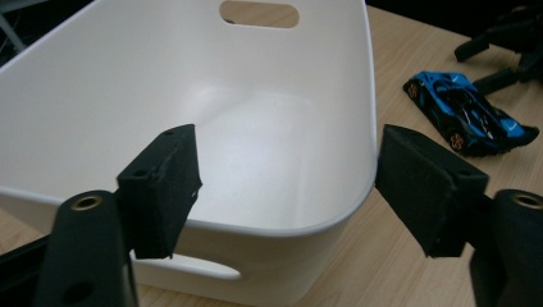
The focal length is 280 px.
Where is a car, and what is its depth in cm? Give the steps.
Position in the image: (482, 132)
Endpoints: (410, 78), (510, 149)
Apparent size = √((510 - 410)² + (149 - 78)²) = 123 px
Actual size ≈ 13.1 cm
Depth = focal length · actual size / apparent size = 280 · 13.1 / 123 = 29.8 cm
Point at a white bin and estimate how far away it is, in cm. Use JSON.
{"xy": [144, 68], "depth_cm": 26.5}
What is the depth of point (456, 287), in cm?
21.2
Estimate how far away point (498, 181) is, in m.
0.273
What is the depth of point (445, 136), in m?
0.304
